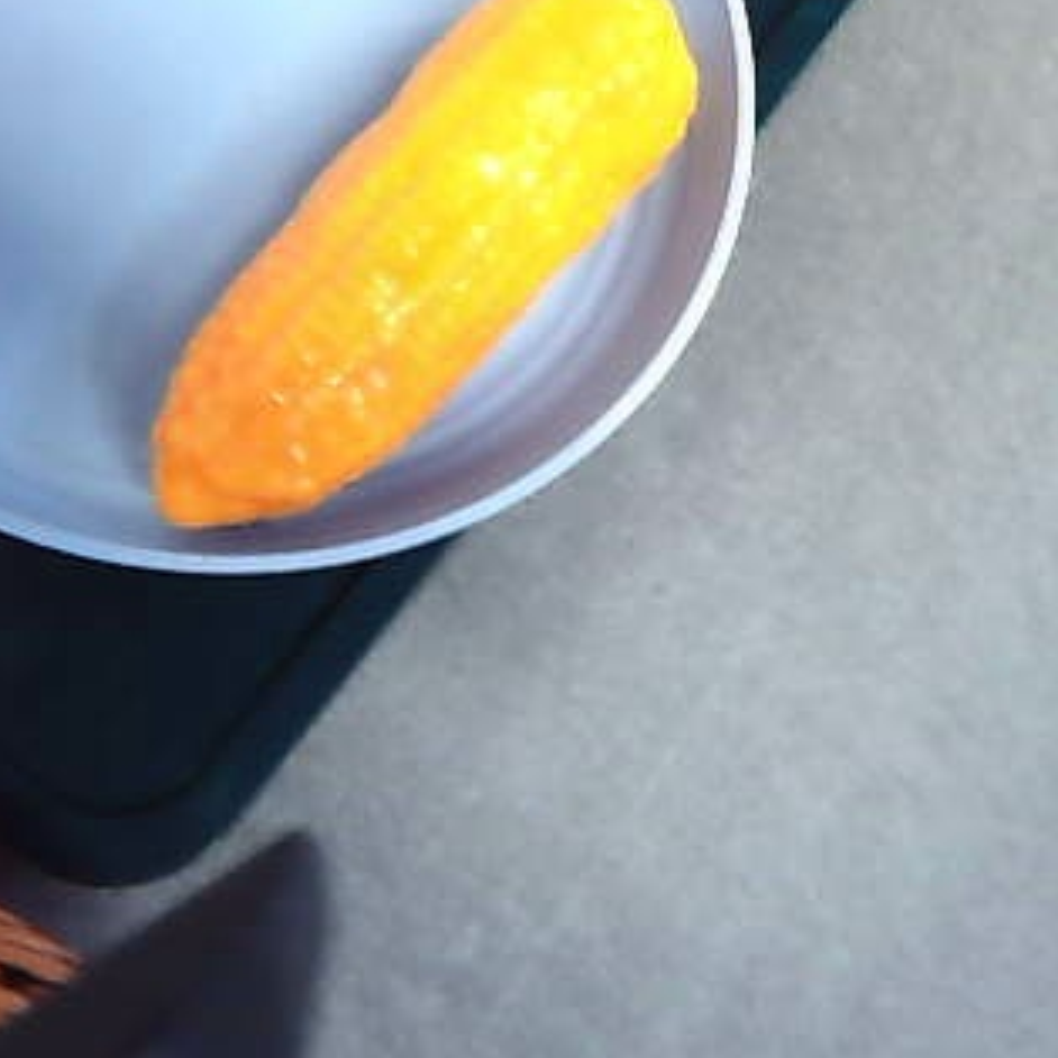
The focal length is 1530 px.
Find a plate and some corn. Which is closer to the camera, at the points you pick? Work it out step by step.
Plate: pixel (18, 92), depth ~ 30.7 cm
Corn: pixel (426, 237), depth ~ 27.1 cm
Depths: 27.1 < 30.7
Closer: corn
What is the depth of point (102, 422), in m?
0.291
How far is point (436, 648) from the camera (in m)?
0.312
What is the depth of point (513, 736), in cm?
31.2
